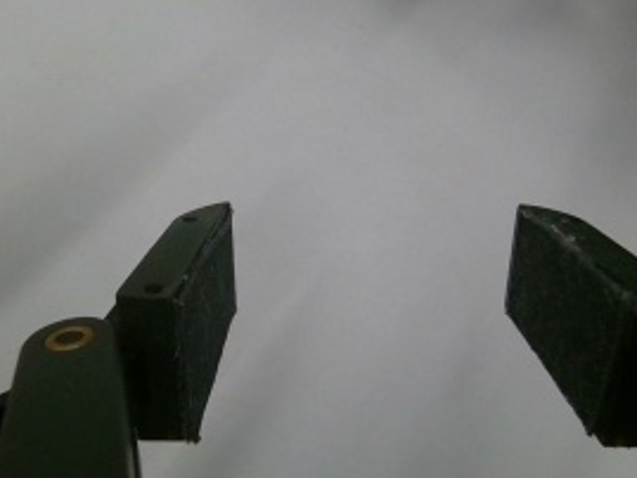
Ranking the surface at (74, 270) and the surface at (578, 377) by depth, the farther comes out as the surface at (74, 270).
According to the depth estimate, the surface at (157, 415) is 74 millimeters from the camera.
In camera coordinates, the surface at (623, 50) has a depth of 271 millimeters.
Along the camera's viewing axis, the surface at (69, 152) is 179 millimeters out.
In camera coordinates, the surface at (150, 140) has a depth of 188 millimeters.
